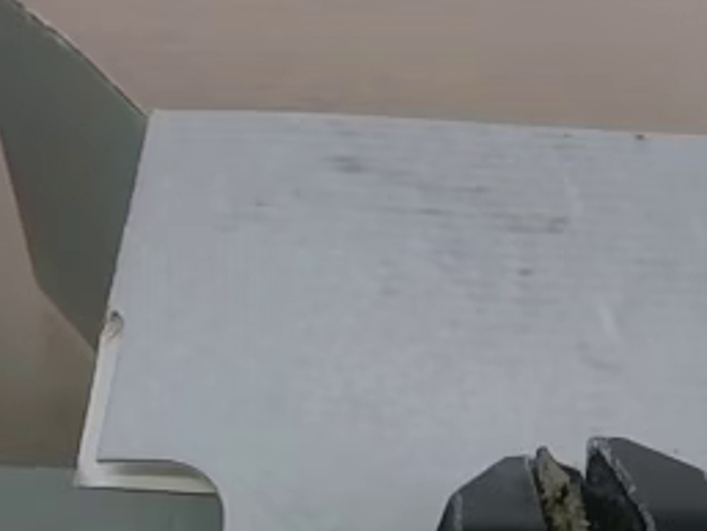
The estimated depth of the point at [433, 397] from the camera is 0.121 metres.
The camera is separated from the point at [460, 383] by 0.122 metres.
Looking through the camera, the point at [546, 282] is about 0.133 metres away.
